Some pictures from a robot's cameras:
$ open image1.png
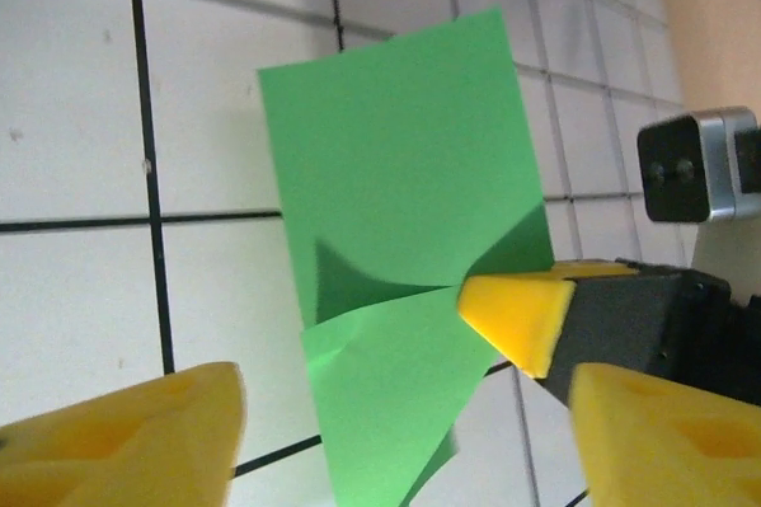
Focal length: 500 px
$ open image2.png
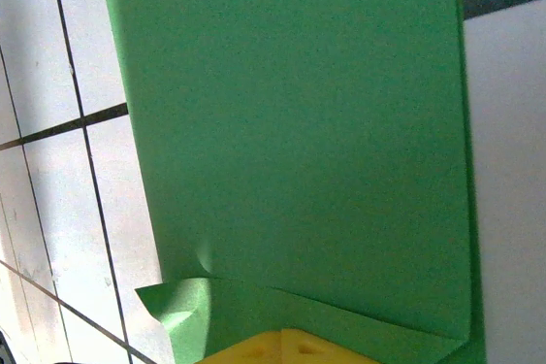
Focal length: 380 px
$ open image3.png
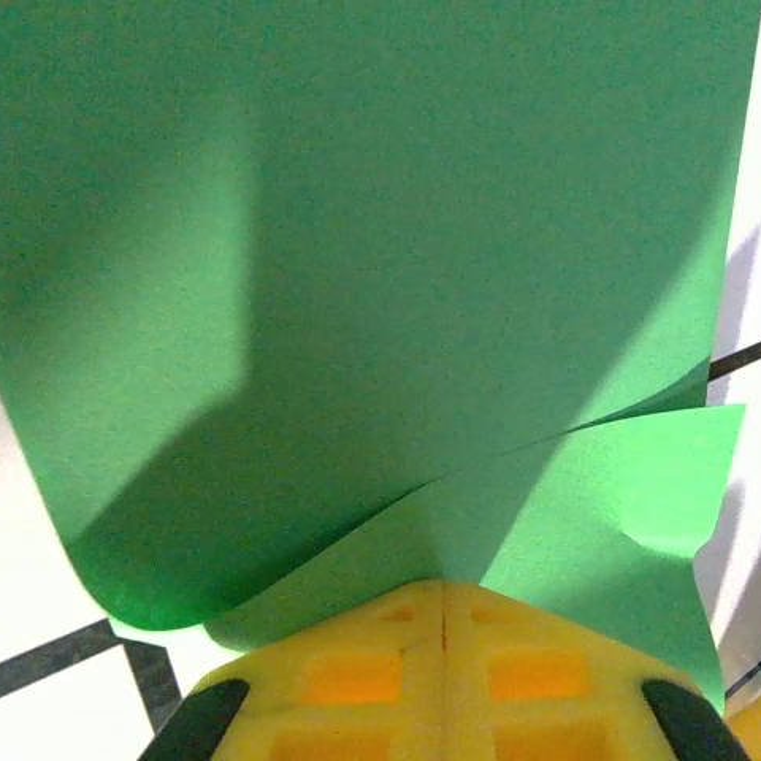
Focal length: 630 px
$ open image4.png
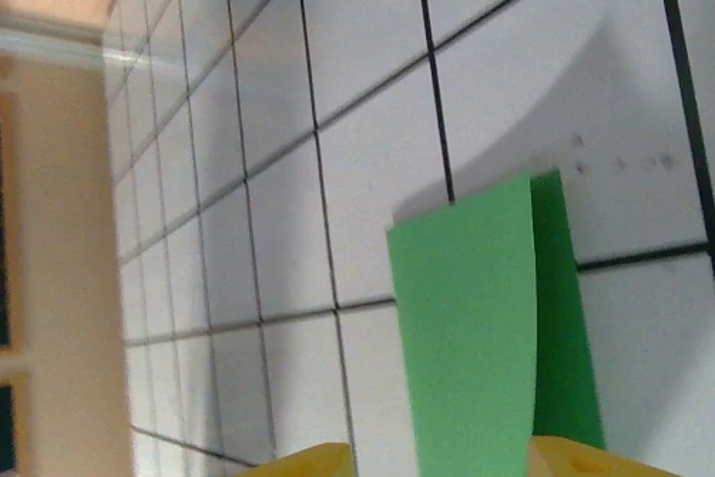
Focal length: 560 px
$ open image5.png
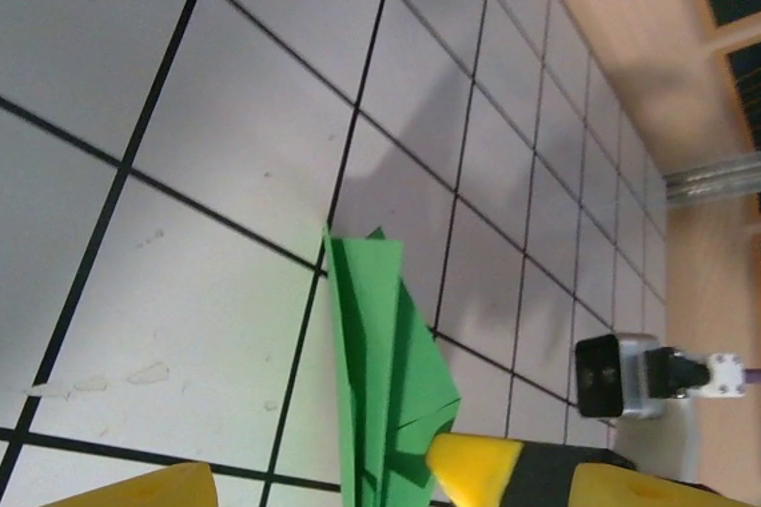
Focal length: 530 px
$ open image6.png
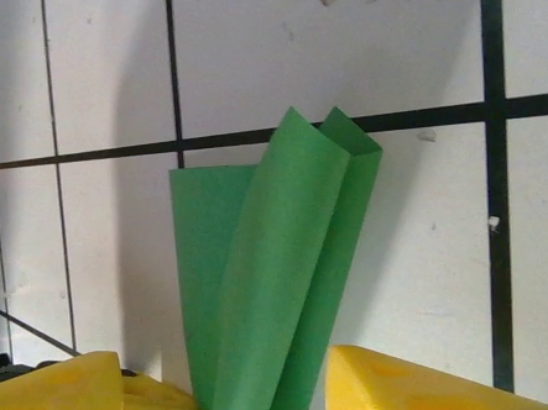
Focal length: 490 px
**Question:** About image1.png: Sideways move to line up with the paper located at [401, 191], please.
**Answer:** Left: 0.001 m

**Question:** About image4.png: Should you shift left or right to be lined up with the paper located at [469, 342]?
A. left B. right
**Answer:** B

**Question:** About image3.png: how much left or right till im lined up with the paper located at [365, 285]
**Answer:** Left: 0.008 m

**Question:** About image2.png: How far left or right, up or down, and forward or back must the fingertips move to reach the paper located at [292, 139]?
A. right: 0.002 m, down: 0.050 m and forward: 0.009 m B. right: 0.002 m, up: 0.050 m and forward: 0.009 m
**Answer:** B

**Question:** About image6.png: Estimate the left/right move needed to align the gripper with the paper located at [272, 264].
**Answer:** Right: 0.014 m

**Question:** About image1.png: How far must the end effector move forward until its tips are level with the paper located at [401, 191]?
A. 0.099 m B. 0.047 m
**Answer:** A

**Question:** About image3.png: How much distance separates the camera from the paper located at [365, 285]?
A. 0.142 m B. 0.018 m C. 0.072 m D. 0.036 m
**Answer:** C

